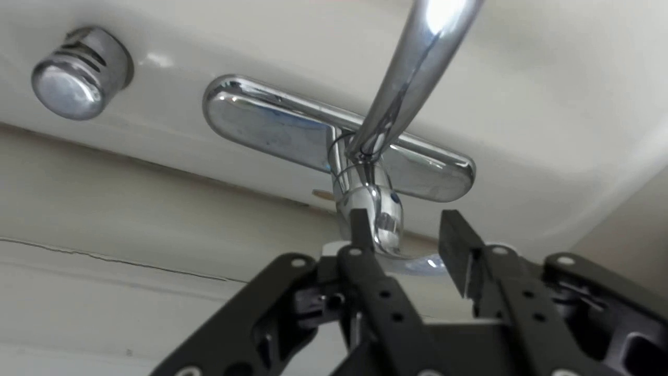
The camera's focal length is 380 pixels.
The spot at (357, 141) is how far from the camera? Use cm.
About 27.4 cm.

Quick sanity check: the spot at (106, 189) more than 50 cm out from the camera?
No.

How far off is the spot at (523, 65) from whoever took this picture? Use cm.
About 34.1 cm.

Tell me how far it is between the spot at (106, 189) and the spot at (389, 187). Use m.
About 0.240 m.

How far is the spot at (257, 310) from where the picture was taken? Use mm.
About 97 mm.

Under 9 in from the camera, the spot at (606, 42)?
No.

